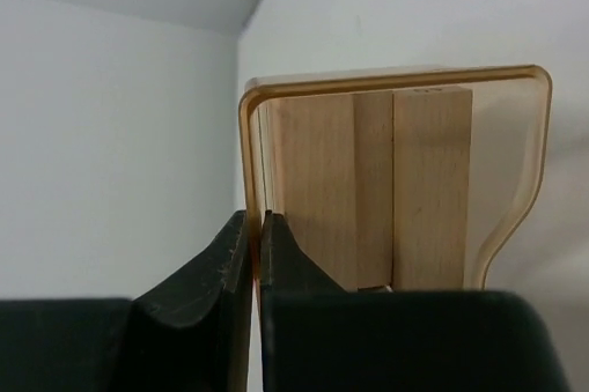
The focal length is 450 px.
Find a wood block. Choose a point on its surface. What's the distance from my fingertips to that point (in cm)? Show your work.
Where the fingertips would meet: pixel (259, 220), depth ~ 14.9 cm
Wood block: pixel (431, 116), depth ~ 14.1 cm
Forward = object depth - fingertip depth = 14.1 - 14.9 = -0.8 cm
Right of the fingertips ~ 5.4 cm
Down from the fingertips ~ -3.3 cm
Total distance = sqrt(forward**2 + right**2 + down**2) = sqrt((-0.8)**2 + 5.4**2 + (-3.3)**2) = 6.4 cm
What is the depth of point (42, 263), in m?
0.614
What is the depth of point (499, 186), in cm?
18.8
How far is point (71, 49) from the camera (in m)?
0.692
